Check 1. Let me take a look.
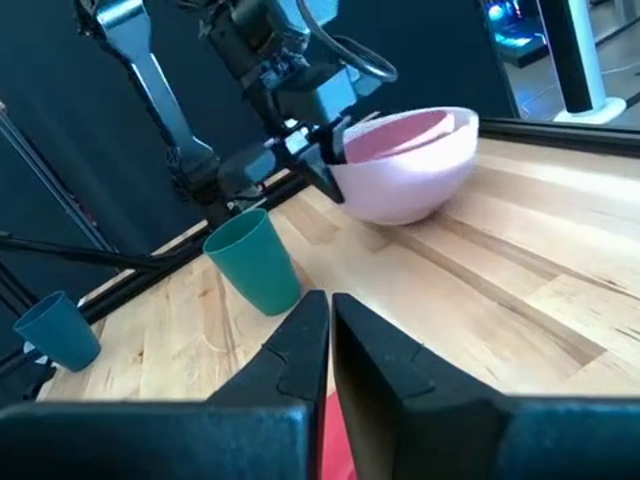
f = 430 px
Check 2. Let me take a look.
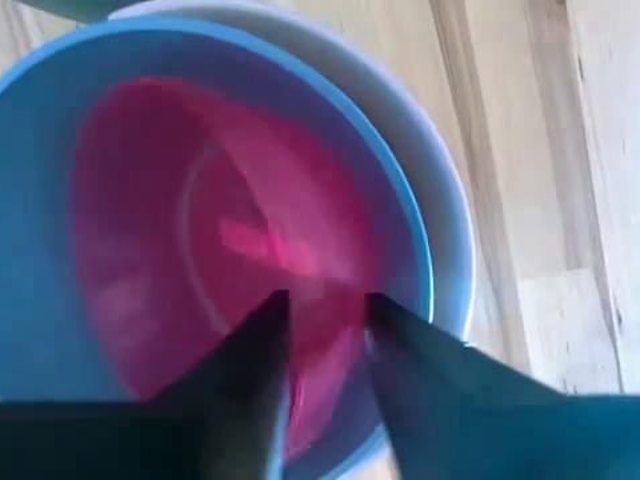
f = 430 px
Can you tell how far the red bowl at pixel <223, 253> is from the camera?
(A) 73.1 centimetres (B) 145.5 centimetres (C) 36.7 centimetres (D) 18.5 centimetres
D
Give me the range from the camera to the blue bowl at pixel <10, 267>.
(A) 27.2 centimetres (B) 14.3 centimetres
B
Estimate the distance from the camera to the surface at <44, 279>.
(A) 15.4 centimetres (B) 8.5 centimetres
A
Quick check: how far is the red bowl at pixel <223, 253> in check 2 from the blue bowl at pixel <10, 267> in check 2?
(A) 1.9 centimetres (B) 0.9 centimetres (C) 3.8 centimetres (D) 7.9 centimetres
D
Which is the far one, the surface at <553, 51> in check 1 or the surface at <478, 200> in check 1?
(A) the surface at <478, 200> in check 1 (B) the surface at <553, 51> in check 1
B
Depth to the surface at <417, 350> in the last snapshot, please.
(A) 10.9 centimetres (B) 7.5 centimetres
B
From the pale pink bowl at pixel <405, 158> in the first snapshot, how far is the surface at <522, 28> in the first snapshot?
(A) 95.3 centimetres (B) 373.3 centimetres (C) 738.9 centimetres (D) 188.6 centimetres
B
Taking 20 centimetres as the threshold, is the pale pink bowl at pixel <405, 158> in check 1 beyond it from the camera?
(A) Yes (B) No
A
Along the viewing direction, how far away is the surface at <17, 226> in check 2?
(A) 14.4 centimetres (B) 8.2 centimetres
A
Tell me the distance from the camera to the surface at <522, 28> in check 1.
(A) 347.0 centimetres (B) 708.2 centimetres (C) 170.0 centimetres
A
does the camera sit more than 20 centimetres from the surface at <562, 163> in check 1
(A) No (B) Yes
B
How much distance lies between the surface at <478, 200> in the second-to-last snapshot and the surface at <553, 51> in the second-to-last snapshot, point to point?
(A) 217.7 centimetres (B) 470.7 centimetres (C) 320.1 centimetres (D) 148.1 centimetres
A
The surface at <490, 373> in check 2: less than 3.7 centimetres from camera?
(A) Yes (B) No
B
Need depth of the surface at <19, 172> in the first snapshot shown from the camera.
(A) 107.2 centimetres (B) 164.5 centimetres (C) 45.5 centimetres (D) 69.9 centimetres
B
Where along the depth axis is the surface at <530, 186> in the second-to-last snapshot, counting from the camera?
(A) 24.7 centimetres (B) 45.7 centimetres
B
